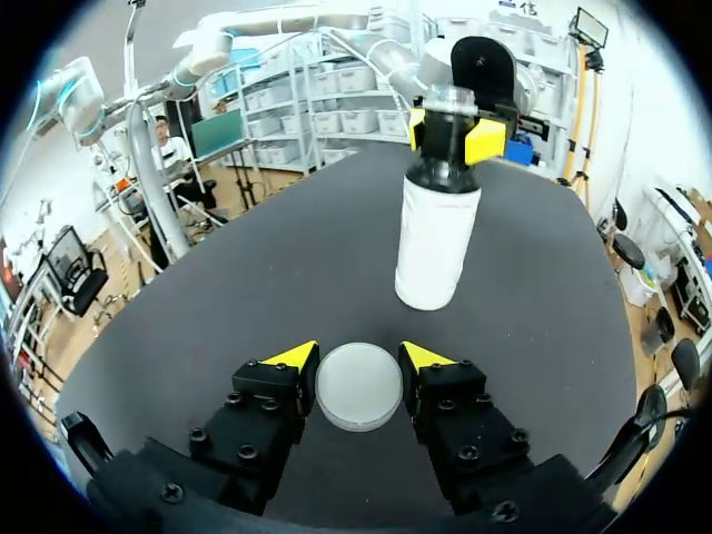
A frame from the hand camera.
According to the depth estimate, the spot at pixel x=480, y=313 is 8.5 inches from the camera.
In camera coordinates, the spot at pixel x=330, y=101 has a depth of 78.8 inches.
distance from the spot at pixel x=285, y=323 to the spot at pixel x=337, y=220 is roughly 7.7 inches
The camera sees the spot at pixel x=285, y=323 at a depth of 8.9 inches.
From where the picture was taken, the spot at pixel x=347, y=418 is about 2.9 inches away.
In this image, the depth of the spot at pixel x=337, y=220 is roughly 14.5 inches.
